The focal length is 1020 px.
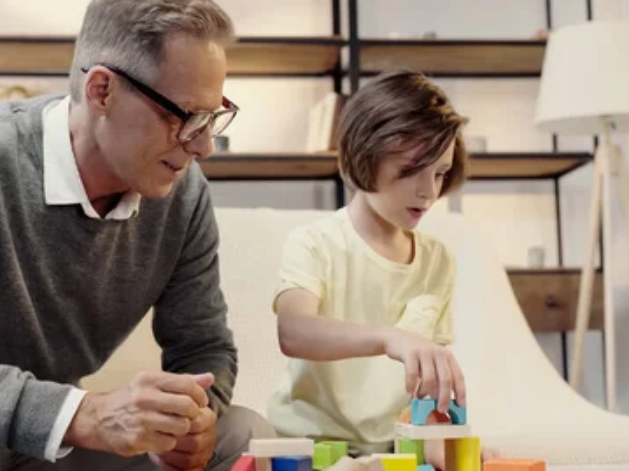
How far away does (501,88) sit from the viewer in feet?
13.9

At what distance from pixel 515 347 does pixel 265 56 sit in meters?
2.07

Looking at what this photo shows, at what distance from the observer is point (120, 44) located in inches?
53.6

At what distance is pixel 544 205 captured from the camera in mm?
4195

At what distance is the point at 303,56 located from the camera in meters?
3.89

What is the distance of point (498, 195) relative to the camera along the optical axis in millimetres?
4169

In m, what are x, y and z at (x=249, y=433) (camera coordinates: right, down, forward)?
(-0.10, 0.29, 1.50)

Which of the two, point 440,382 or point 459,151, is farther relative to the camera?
point 459,151

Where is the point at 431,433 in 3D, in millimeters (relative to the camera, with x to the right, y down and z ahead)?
(130, 220, 1140)

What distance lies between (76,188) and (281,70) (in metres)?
2.79

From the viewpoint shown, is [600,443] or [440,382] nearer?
[440,382]

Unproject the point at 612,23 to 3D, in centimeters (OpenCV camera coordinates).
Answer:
(90, -64, 314)

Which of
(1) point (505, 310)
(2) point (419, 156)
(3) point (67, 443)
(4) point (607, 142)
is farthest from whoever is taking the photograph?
(4) point (607, 142)

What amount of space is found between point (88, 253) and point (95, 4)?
0.34m

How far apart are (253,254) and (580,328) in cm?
155

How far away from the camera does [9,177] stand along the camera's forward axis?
4.53 ft

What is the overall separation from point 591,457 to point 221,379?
63cm

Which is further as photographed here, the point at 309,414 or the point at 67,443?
the point at 309,414

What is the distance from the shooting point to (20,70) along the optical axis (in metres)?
4.00

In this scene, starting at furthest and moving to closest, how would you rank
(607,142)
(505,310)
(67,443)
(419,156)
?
(607,142)
(505,310)
(419,156)
(67,443)

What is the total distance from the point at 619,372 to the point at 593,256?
0.63 metres

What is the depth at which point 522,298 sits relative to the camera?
11.7 ft

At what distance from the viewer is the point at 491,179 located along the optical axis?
4.17 m
